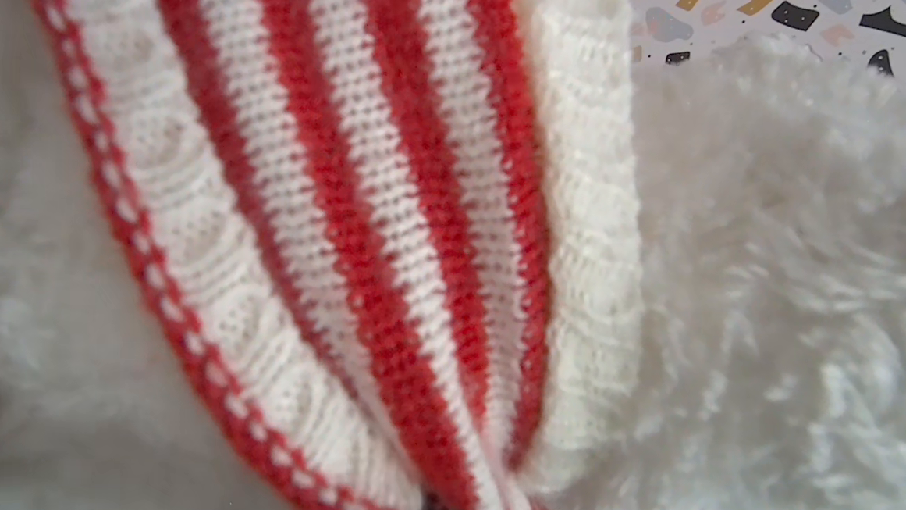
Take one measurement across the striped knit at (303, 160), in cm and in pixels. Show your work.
Physical span ≈ 6.0 cm
Opposite edges: (103, 202), (535, 112)
Span in pixels = √((535 − 103)² + (202 − 112)²) = 441 px
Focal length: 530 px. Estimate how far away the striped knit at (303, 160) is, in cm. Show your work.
Depth = focal length × physical span / span in pixels = 530 × 6.0 / 441 = 7.2 cm
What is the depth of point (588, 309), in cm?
8.5
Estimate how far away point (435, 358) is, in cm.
7.9
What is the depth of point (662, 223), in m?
0.10
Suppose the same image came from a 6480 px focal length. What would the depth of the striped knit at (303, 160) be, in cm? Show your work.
Depth = focal length × physical span / span in pixels = 6480 × 6.0 / 441 = 88.2 cm
